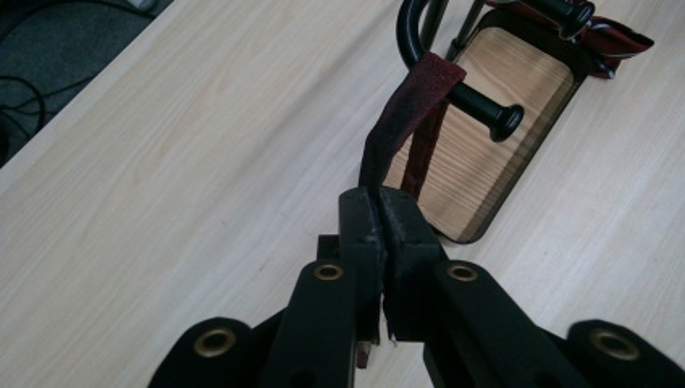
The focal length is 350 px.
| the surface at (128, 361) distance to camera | 27.9 centimetres |
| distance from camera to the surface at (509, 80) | 30.8 centimetres |
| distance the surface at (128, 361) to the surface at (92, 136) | 20.7 centimetres |
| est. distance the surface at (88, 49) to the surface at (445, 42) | 135.4 centimetres |
